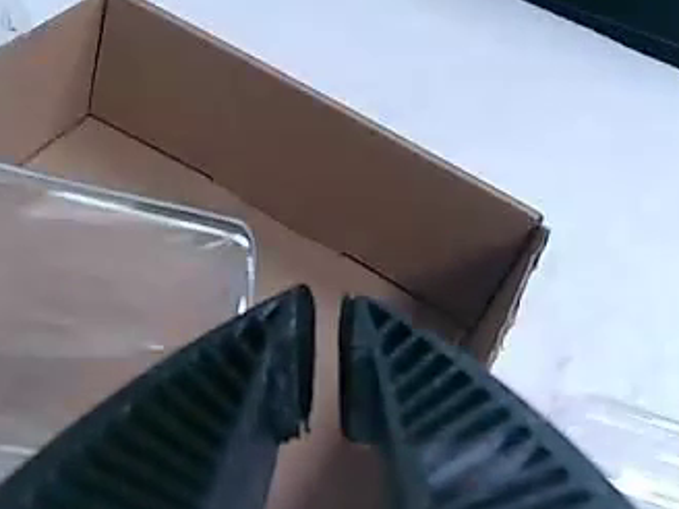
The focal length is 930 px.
The distance between the lens and the box at (305,152) is 29.7 cm.
Relative to the camera, the spot at pixel (483,454) sits at a depth of 9.8 cm.
The estimated depth of the spot at pixel (622,447) from the camera is 29.3 cm.
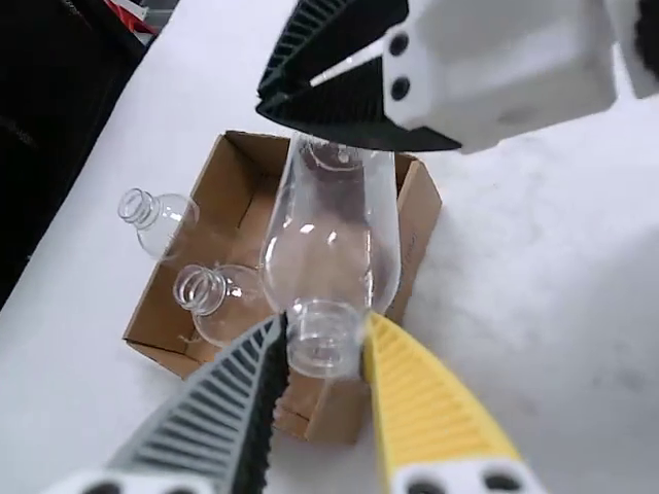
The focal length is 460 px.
The distance between the lens and the spot at pixel (490,186) is 28.2 cm.
Relative to the camera, the spot at pixel (178,104) sits at a depth of 47.1 cm.
The estimated depth of the spot at pixel (389,257) from the camera is 13.9 cm.
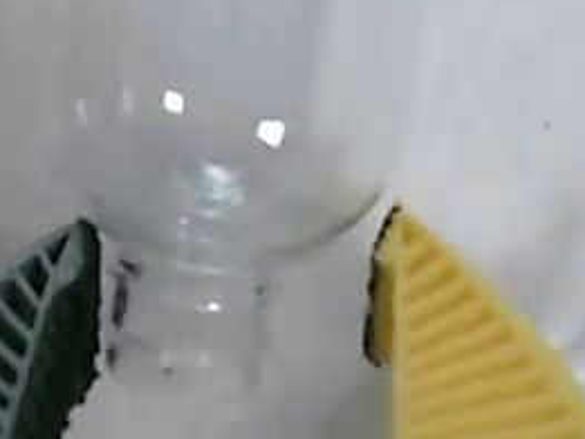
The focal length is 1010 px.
The distance between the lens and the spot at pixel (68,142) is 13.1 cm.
Relative to the camera, the spot at pixel (384,229) sits at a depth of 13.0 cm.
The estimated depth of the spot at pixel (164,184) from the camera is 13.2 cm.
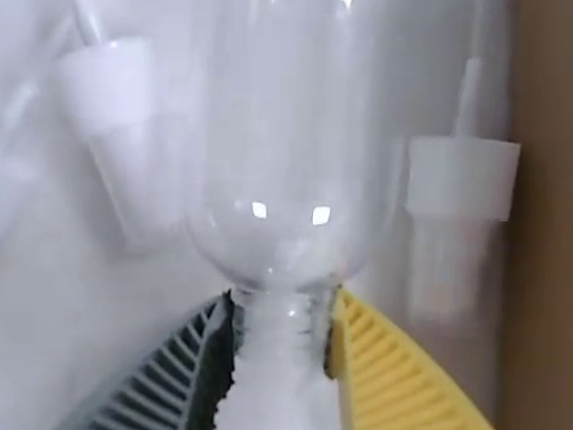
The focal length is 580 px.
The distance between the lens and the spot at pixel (444,400) is 9.8 cm.
Relative to the camera, the held bottle at (278,105) sits at a depth of 14.3 cm.
The estimated depth of the spot at pixel (511,74) from the camera is 14.1 cm.
